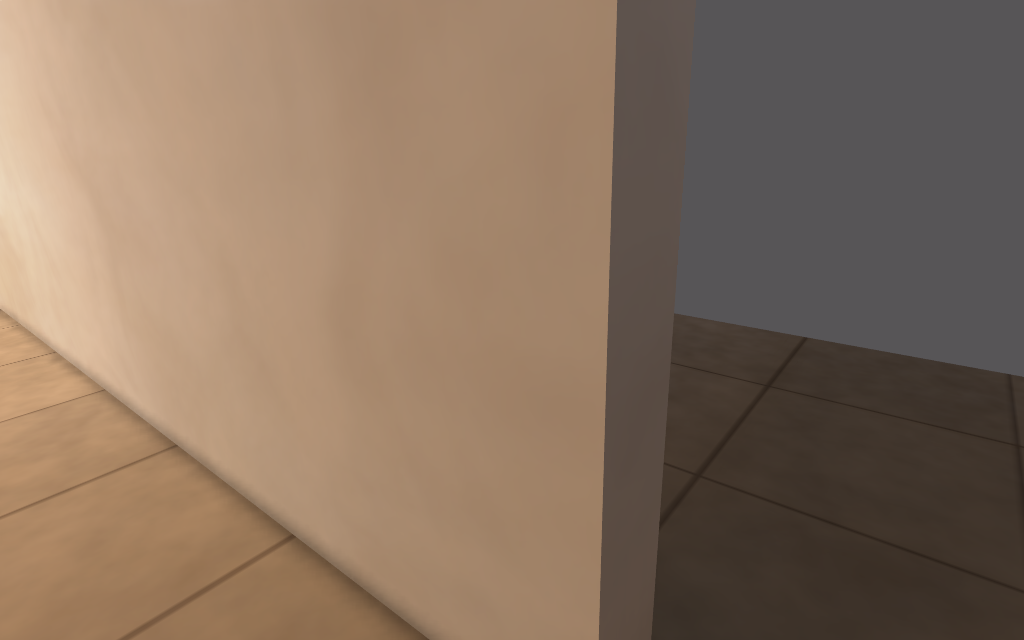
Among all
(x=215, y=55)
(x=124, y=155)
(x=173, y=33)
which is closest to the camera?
(x=215, y=55)

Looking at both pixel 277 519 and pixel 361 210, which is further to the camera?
pixel 277 519

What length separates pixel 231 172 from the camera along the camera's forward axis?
677mm

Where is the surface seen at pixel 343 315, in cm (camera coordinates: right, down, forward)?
(-18.7, -0.5, 60.5)

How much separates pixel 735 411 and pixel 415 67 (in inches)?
40.88

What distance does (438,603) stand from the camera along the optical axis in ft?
2.12

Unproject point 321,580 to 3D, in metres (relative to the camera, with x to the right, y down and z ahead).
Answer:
(-0.272, 0.372, 0.781)

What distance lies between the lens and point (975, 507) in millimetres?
886

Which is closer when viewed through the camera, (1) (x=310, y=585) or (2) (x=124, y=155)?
(1) (x=310, y=585)

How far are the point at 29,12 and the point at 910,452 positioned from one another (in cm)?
181.6

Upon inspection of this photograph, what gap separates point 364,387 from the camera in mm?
618

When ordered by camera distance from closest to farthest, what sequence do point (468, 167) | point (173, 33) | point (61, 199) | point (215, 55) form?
1. point (468, 167)
2. point (215, 55)
3. point (173, 33)
4. point (61, 199)

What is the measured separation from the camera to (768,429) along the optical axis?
1131 millimetres

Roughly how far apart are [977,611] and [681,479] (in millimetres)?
414

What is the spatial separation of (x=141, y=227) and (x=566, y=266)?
85.8cm

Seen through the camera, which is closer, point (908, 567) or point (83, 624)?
point (83, 624)

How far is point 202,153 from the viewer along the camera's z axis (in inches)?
28.01

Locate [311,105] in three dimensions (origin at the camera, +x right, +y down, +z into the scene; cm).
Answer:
(-19.7, -21.1, 53.8)

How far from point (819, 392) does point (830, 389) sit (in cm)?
3.6

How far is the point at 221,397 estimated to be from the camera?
907 mm

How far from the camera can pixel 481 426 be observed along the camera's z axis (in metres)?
0.51

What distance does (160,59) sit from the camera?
2.341ft

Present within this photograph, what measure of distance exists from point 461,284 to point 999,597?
828mm
